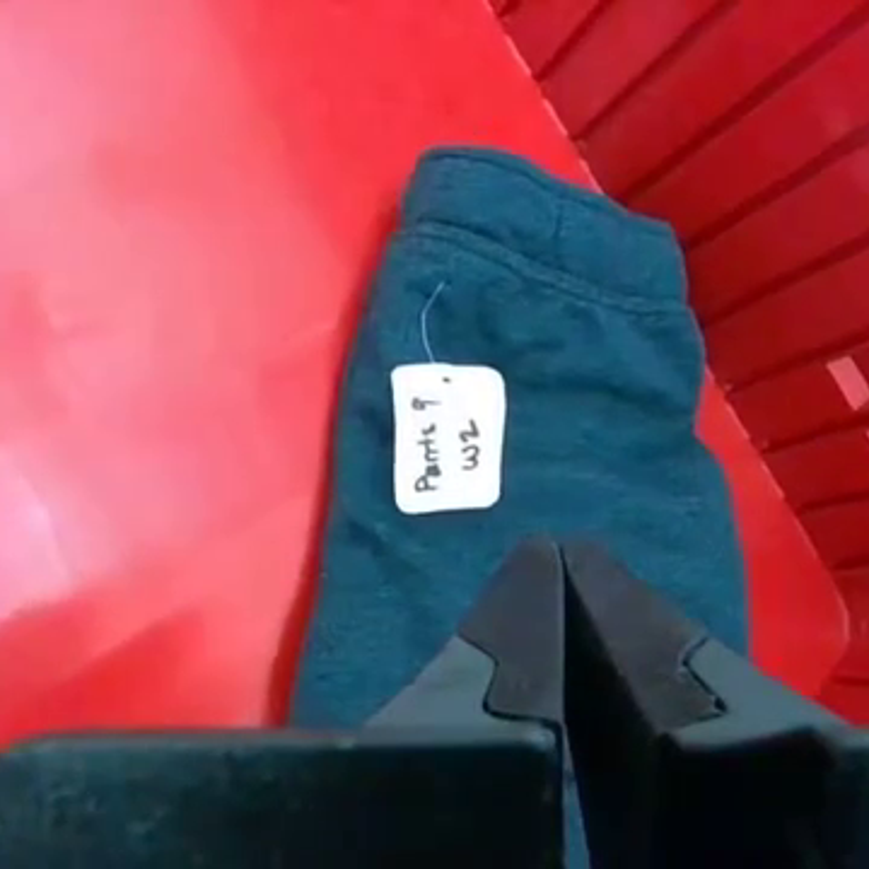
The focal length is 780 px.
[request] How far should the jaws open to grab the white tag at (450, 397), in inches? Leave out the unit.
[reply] 1.4
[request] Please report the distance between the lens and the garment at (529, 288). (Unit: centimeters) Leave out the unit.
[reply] 27.4
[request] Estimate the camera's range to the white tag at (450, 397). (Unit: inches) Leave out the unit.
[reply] 10.0
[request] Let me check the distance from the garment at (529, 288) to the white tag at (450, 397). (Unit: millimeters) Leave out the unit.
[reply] 52
